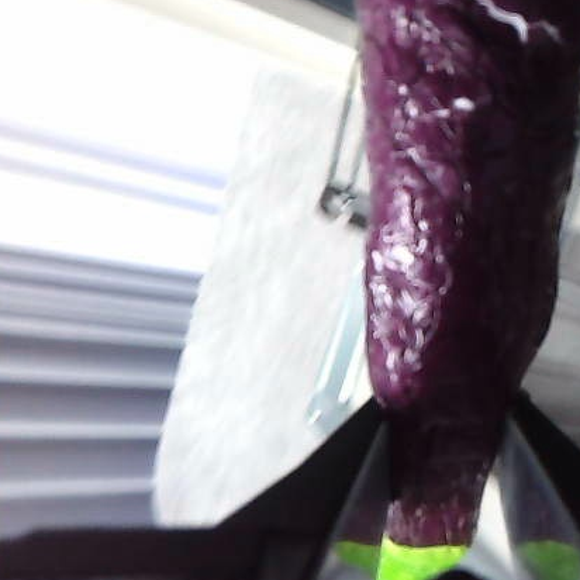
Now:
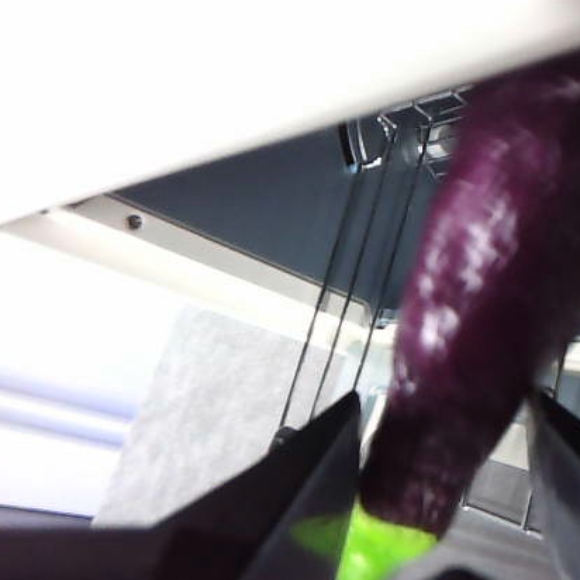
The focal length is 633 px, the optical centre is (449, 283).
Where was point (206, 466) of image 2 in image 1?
[289, 227]
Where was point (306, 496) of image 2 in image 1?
on the gripper
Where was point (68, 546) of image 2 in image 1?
on the gripper
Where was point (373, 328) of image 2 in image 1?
hidden
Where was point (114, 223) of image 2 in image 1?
out of view
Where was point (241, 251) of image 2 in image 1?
out of view
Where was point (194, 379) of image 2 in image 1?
[274, 145]
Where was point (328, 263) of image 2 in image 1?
out of view
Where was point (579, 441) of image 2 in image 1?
on the gripper
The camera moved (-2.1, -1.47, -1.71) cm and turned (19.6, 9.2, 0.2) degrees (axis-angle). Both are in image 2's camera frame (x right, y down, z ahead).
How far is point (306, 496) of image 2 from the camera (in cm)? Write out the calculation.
Match in image 1: it moves with the camera, so can't triangulate
Depth ~ 9.0 cm
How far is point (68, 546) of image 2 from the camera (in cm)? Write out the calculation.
Match in image 1: it moves with the camera, so can't triangulate
Depth ~ 5.5 cm
